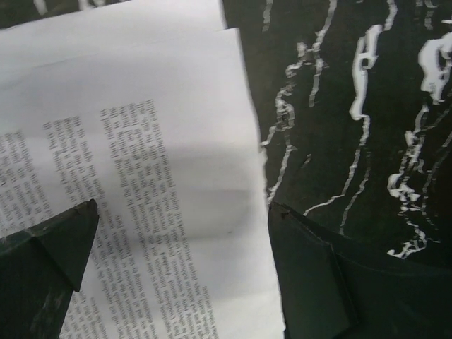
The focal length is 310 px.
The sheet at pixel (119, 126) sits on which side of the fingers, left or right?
Pretty sure it's left.

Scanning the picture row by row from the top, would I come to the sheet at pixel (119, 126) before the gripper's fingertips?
Yes.

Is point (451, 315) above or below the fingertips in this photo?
Point (451, 315) appears below the fingertips in the photo.

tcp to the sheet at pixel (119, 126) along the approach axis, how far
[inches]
It's 1.1 inches.

